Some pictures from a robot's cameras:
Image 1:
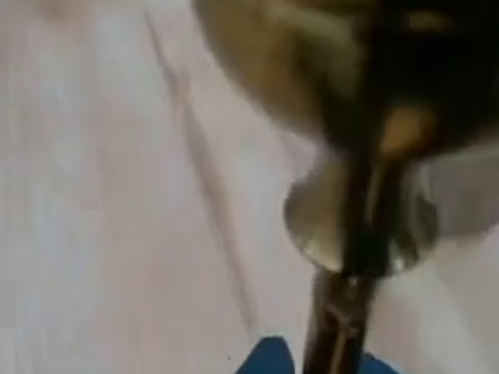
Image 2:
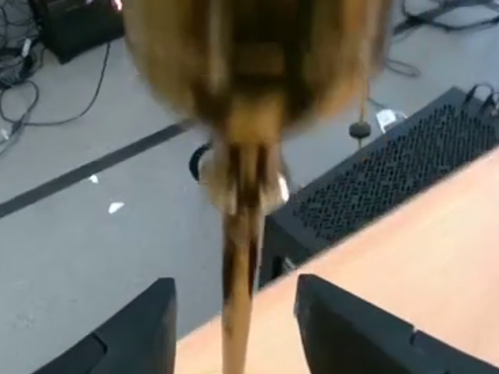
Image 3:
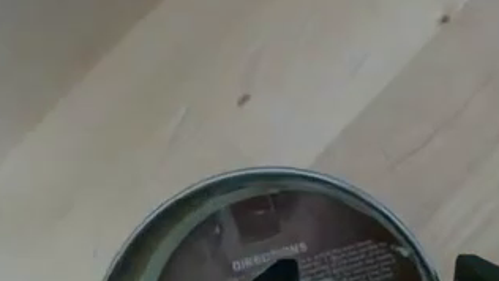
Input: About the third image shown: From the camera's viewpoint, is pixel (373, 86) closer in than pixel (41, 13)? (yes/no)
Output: Yes.
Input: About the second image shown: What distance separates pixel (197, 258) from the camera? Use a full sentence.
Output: Pixel (197, 258) sits 1384 mm from the camera.
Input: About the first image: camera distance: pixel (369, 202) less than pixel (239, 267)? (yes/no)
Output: Yes.
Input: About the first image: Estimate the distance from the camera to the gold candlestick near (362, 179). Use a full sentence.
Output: The photo places the gold candlestick near (362, 179) at a depth of 62 mm.
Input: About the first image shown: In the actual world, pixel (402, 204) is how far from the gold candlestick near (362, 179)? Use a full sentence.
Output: A straight line from pixel (402, 204) to the gold candlestick near (362, 179) would be 6 mm long.
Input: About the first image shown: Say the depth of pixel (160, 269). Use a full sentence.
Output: Measured from the camera, pixel (160, 269) is 284 mm away.
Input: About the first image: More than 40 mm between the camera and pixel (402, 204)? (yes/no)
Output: Yes.
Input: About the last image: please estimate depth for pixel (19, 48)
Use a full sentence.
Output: Measured from the camera, pixel (19, 48) is 225 mm away.
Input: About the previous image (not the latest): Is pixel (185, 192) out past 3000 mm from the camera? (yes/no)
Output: No.
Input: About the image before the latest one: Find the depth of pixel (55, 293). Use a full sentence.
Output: Relative to the camera, pixel (55, 293) sits at a depth of 1279 mm.
